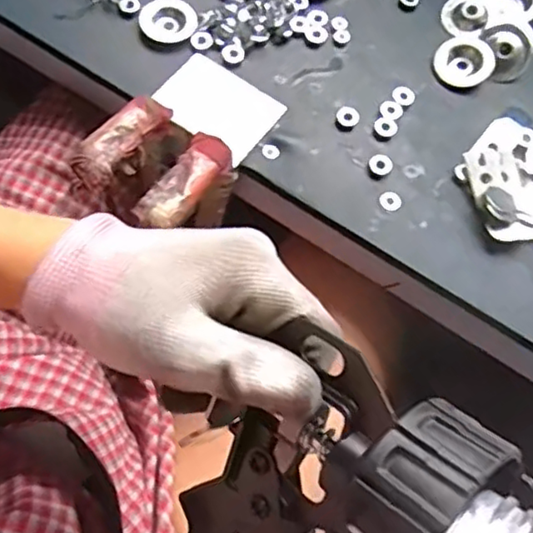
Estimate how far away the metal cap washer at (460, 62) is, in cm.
43.7
